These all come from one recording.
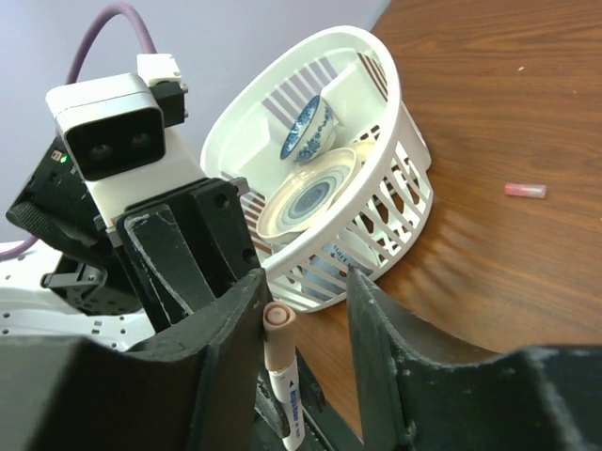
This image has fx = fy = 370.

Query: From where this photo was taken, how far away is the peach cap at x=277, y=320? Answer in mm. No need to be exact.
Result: 129
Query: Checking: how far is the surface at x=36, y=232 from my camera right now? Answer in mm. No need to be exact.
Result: 238
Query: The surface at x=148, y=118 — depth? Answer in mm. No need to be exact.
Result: 168
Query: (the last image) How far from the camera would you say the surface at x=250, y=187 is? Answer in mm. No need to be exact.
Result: 665
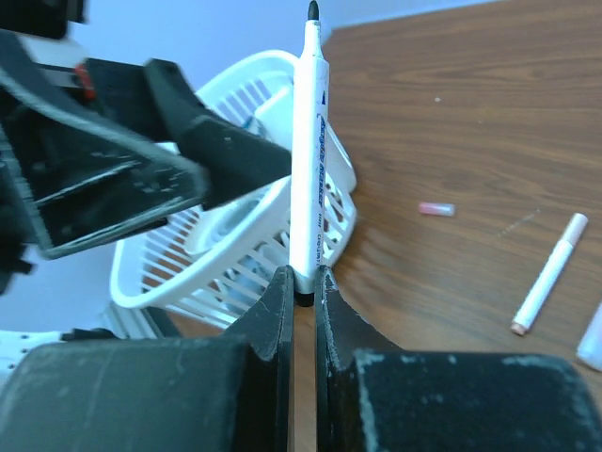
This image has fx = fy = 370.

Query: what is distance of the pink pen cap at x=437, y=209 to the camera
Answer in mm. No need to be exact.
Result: 421
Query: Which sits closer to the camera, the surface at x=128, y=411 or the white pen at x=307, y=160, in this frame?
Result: surface at x=128, y=411
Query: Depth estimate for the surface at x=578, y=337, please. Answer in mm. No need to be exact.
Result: 291
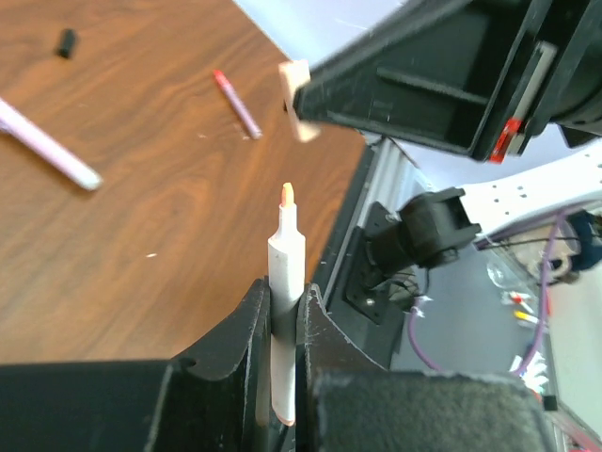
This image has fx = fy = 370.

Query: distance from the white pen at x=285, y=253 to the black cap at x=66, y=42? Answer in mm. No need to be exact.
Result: 380
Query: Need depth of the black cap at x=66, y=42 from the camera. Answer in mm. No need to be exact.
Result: 356
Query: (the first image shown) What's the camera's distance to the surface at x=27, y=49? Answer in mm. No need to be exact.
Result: 535
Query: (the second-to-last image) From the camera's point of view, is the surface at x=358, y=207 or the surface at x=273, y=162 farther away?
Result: surface at x=358, y=207
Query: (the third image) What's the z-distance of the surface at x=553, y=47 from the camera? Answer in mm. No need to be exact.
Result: 142
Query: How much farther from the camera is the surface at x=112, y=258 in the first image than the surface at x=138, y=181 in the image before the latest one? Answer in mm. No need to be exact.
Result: 125
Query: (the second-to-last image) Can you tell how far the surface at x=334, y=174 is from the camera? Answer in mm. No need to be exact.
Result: 446
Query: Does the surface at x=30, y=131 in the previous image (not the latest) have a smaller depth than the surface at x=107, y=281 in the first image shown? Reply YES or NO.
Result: YES
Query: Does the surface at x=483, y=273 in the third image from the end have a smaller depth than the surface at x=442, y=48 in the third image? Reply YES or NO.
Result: NO
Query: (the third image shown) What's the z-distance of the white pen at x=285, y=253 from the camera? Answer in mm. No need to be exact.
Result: 120
